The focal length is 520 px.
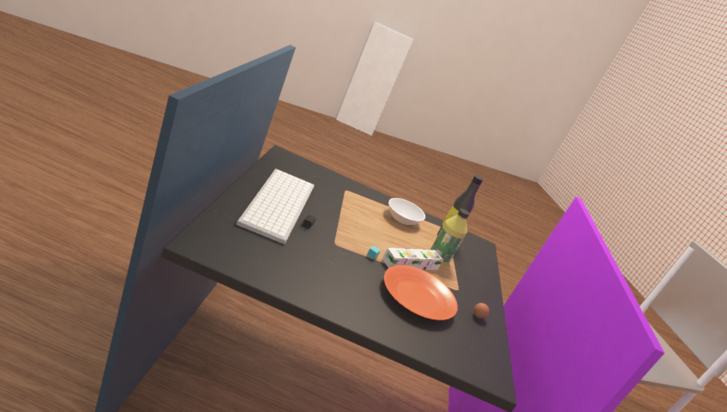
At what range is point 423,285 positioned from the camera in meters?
1.385

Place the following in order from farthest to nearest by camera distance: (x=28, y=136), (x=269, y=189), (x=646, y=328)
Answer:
(x=28, y=136), (x=269, y=189), (x=646, y=328)

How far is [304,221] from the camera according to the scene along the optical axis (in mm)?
1413

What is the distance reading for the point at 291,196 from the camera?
1491 millimetres

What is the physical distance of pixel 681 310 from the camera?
6.880 feet

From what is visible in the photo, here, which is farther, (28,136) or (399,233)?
(28,136)

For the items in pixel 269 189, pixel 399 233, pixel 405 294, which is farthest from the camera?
pixel 399 233

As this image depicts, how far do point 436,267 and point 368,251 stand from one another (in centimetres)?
21.5

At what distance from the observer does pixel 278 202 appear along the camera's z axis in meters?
1.437

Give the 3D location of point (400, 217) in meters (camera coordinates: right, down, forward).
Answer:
(0.115, 0.036, 1.616)

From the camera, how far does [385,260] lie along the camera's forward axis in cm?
141.4

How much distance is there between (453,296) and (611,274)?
39.0 centimetres

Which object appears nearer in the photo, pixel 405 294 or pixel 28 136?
pixel 405 294

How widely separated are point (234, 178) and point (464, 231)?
718mm

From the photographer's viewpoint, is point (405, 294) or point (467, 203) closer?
point (405, 294)

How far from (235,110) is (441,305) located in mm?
723

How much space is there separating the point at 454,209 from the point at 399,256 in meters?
0.321

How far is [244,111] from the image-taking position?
141.5 cm

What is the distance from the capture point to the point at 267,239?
1.296 metres

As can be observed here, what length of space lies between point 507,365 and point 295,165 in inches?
35.41

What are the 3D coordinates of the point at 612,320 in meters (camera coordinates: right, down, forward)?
(0.568, 0.261, 1.192)

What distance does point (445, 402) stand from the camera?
6.642 feet

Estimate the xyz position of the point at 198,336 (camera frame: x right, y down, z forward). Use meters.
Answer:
(-0.577, 0.454, 1.828)
